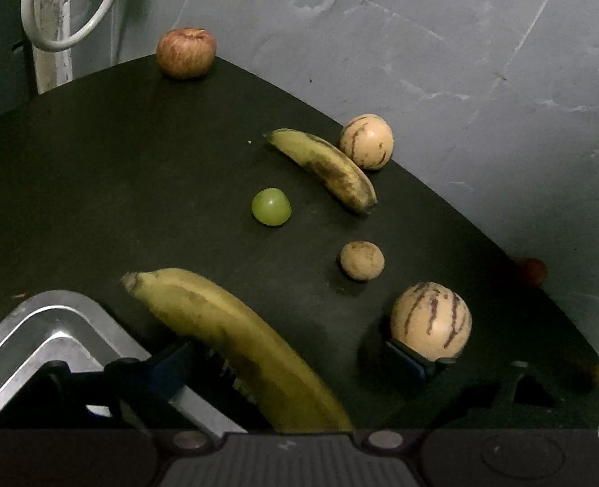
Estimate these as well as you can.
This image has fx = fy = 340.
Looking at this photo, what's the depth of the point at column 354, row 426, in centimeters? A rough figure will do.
It's roughly 17 cm from the lens.
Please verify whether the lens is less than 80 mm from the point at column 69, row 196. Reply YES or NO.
NO
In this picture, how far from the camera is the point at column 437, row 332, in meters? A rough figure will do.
About 0.17 m.
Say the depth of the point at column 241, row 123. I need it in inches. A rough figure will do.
About 12 in from the camera.
